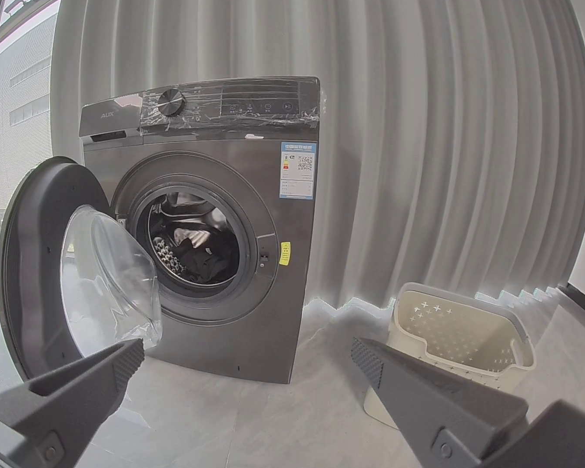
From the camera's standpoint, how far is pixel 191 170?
43.1 cm

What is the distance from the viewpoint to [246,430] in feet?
1.626

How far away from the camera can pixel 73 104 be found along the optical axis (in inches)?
26.20

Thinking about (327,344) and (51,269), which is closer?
(51,269)

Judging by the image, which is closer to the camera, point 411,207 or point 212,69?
point 212,69

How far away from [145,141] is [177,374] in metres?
0.720

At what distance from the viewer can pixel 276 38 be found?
0.694m

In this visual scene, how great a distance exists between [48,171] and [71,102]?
3.441 ft

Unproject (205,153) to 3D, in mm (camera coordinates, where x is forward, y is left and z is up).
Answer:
(414, 171, 164)

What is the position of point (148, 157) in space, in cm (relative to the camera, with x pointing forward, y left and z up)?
(41.4, 31.1, 16.9)

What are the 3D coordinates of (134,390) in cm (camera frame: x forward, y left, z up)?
(51.5, 47.1, -51.1)

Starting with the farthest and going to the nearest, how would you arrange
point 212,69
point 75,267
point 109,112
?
point 212,69
point 109,112
point 75,267

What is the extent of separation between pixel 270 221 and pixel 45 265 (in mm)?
388

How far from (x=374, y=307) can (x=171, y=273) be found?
944 millimetres

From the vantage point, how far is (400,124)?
82.7 cm

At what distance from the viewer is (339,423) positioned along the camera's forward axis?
0.544m

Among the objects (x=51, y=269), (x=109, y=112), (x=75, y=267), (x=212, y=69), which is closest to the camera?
(x=51, y=269)

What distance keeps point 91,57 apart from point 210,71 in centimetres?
60.7

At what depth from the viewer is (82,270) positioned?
0.221 meters

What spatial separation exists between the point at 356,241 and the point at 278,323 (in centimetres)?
54.6

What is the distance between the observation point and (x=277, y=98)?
1.248 ft

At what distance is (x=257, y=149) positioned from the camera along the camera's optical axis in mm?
413

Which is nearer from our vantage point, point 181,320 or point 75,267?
point 75,267
